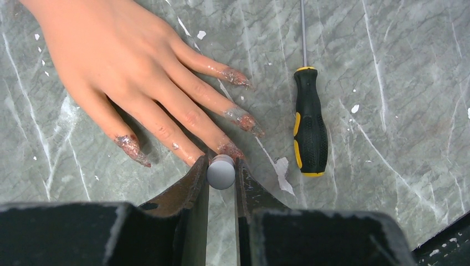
Q1. If the two objects switched spots, which would shift right in the camera's view, the small round whitish brush cap at (220,170) or the black-and-yellow screwdriver at (310,138)?
A1. The small round whitish brush cap

Q2. To place a cup beside the small round whitish brush cap at (220,170) on the side away from the black-and-yellow screwdriver at (310,138), should it go right or left of the small round whitish brush cap at (220,170) in the image?
A2. Left

